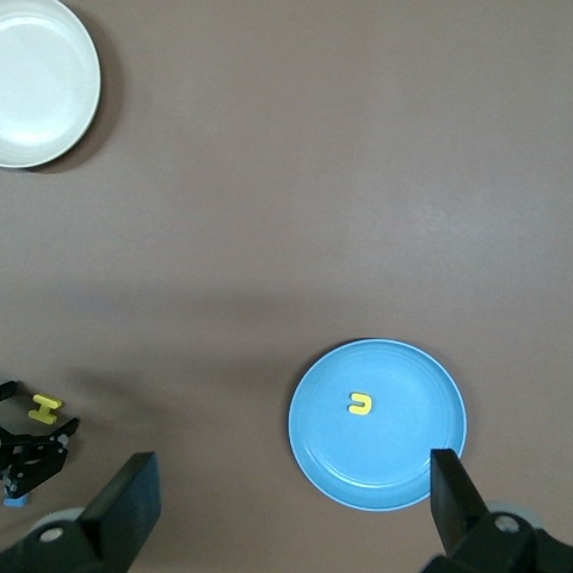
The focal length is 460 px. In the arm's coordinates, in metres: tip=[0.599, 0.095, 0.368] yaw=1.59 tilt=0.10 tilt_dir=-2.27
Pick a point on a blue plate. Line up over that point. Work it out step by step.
Blue plate: at (377, 402)
Where the gripper would land: (338, 324)
Error right in the image: about 0.044 m
Error up in the image: about -0.090 m
Image right, in the arm's axes = (cos(yaw), sin(yaw)) = (cos(1.59), sin(1.59)) = (-0.019, 1.000)
Image up, in the arm's axes = (-sin(yaw), cos(yaw)) = (-1.000, -0.019)
Move = error right * image right + error up * image up = 0.044 * (-0.019, 1.000) + (-0.090) * (-1.000, -0.019) = (0.089, 0.046) m
Target = tip + move = (0.599, 0.095) + (0.089, 0.046) = (0.688, 0.141) m
Length of the move = sqrt(0.089^2 + 0.046^2) = 0.100 m
Lined up to begin with (within 0.02 m)? 0.100 >= 0.02, so no
